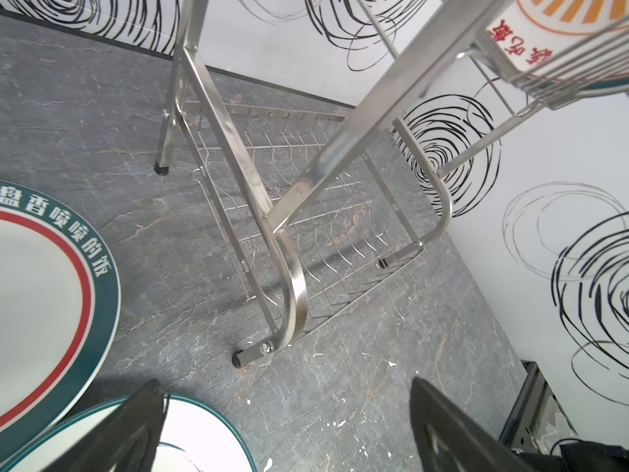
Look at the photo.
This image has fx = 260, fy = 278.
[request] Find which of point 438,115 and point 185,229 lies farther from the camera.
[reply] Looks like point 438,115.
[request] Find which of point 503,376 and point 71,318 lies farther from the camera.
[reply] Looks like point 503,376.
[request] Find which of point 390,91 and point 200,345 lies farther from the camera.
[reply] Looks like point 200,345.
